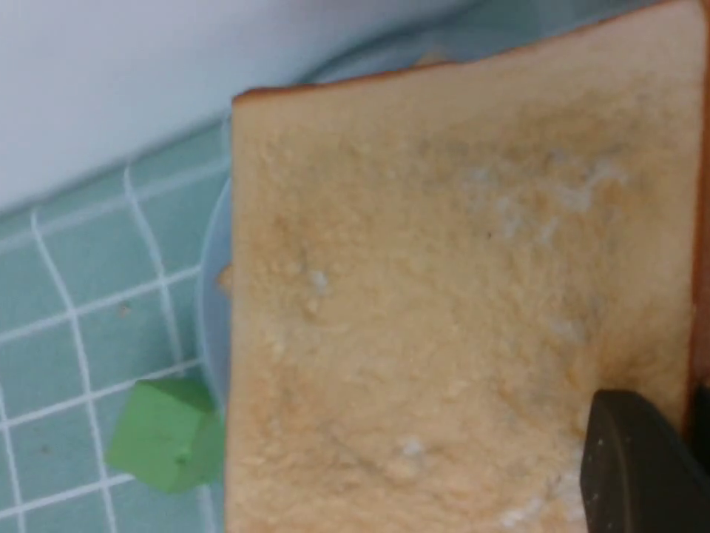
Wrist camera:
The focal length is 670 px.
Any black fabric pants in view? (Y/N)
N
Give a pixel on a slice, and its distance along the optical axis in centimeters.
<455, 281>, 13.5 centimetres
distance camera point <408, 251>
Depth: 14.1 centimetres.
